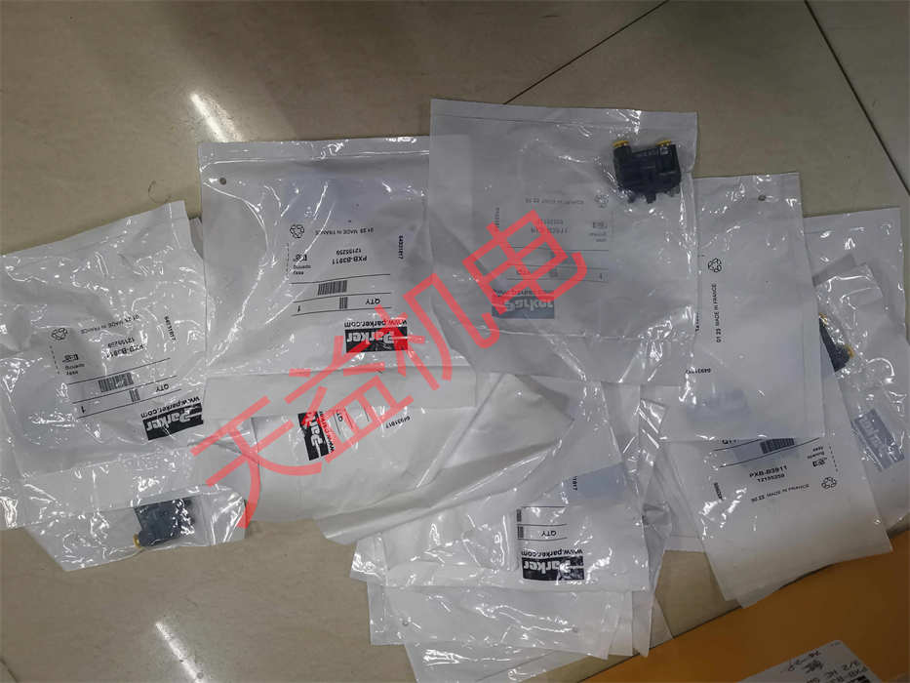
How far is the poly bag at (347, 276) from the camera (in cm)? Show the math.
Endpoints: (305, 140), (305, 409)
Real span ≈ 15.3 cm
Span in the image = 409 - 140 = 269 px
Focal length ≈ 680 px
Distance from the camera = focal length * real span / span in the image = 680 * 15.3 / 269 = 38.7 cm
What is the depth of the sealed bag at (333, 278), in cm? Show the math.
Endpoints: (331, 139), (331, 405)
Real span ≈ 15.2 cm
Span in the image = 405 - 139 = 266 px
Distance from the camera = focal length * real span / span in the image = 680 * 15.2 / 266 = 38.9 cm
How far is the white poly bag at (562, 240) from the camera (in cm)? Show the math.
Endpoints: (562, 108), (562, 376)
Real span ≈ 15.3 cm
Span in the image = 376 - 108 = 268 px
Distance from the camera = focal length * real span / span in the image = 680 * 15.3 / 268 = 38.8 cm
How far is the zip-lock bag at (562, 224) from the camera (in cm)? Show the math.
Endpoints: (562, 108), (562, 376)
Real span ≈ 15.3 cm
Span in the image = 376 - 108 = 268 px
Distance from the camera = focal length * real span / span in the image = 680 * 15.3 / 268 = 38.8 cm
